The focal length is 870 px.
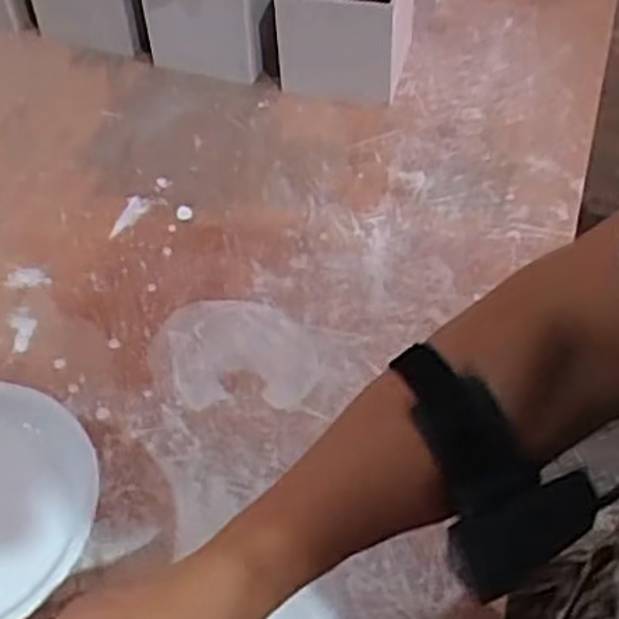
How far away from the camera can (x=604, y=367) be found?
1.265 feet

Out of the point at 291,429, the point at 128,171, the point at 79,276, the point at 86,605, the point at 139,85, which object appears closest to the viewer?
the point at 86,605

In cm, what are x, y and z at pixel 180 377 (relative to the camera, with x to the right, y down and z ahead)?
(-9.6, 5.0, 64.4)

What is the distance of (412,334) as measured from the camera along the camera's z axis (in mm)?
660

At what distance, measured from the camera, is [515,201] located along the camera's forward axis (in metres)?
0.742

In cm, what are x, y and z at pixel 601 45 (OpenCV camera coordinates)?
(29.3, -26.6, 87.7)

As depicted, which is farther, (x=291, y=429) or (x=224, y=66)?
(x=224, y=66)

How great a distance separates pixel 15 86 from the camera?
873 millimetres

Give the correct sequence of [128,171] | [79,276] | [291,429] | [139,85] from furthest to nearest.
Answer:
[139,85]
[128,171]
[79,276]
[291,429]

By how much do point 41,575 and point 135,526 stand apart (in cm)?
7.5

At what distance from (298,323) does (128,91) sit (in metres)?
0.342

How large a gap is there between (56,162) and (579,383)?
557 mm

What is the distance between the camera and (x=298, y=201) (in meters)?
0.755

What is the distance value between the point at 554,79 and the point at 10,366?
1.862 ft

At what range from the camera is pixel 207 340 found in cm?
66.5

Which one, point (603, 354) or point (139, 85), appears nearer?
point (603, 354)

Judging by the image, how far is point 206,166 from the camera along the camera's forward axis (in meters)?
0.788

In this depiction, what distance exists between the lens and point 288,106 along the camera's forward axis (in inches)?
32.43

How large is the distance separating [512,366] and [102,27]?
0.655 meters

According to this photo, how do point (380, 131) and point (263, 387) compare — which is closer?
point (263, 387)

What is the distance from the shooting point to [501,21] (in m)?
0.902

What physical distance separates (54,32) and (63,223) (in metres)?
0.271

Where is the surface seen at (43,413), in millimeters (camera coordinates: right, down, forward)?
(-175, 69, 570)
